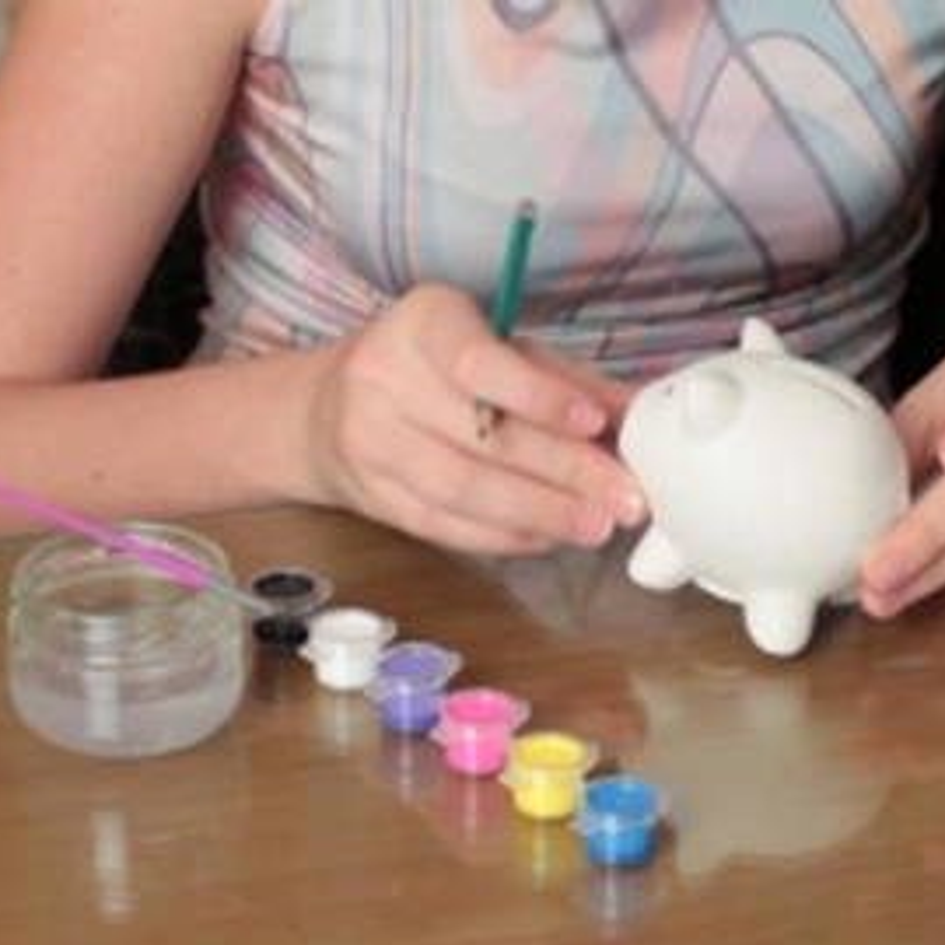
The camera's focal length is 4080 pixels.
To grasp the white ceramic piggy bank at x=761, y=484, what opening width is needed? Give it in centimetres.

7.5

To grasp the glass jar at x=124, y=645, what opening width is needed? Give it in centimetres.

7.1

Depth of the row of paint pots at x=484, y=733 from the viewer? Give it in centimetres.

115.4

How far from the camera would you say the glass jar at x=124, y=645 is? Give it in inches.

46.1

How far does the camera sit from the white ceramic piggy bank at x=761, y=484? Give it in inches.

46.9

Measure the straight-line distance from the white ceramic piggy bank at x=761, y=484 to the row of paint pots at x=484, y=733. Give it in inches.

4.4

